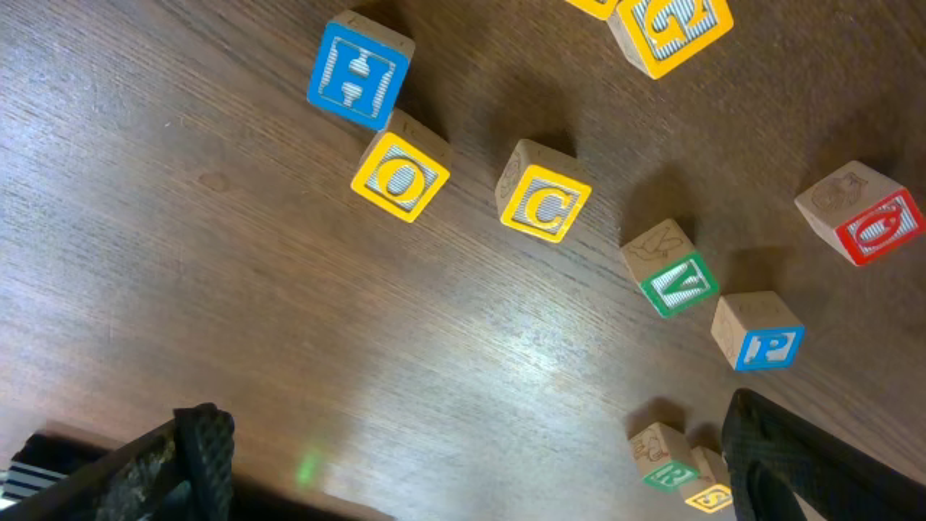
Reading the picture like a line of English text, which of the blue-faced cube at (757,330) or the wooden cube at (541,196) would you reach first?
The wooden cube
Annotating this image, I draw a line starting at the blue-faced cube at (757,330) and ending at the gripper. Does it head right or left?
Left
